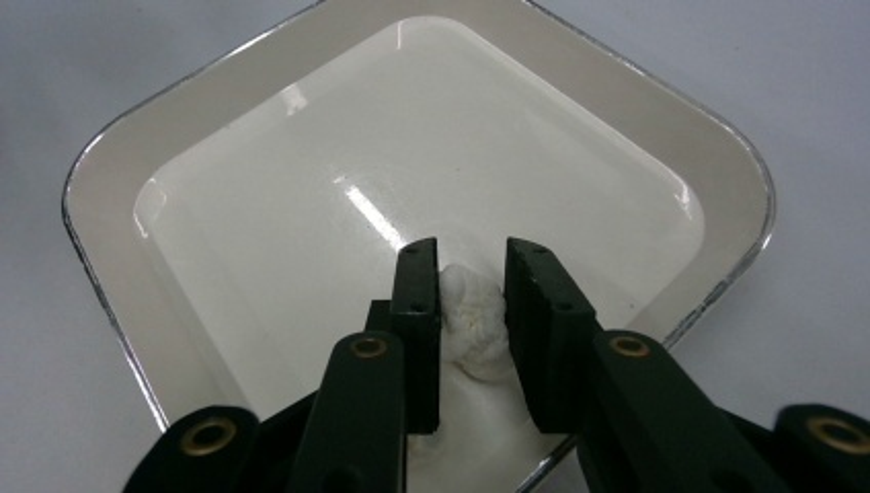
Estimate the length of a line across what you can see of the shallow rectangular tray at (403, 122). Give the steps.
True size ~ 17.1 cm
Edge pixels: (79, 248), (731, 129)
Size in the image = sqrt((731 - 79)**2 + (248 - 129)**2) = 663 px
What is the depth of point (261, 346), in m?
0.115
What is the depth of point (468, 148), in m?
0.138
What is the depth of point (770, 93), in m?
0.141
